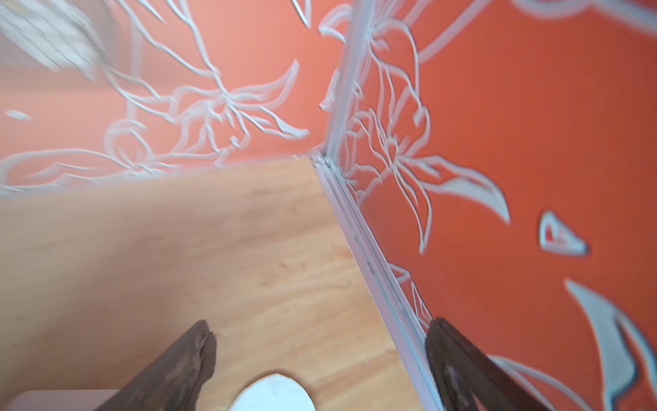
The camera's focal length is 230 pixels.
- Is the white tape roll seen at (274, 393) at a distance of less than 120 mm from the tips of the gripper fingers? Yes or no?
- no
